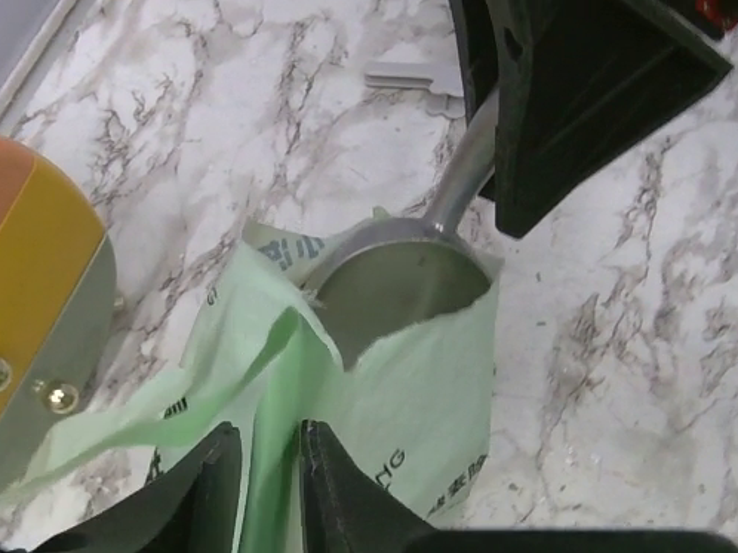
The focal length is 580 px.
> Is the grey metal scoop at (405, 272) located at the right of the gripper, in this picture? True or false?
True
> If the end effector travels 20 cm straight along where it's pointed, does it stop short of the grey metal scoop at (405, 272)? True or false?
False
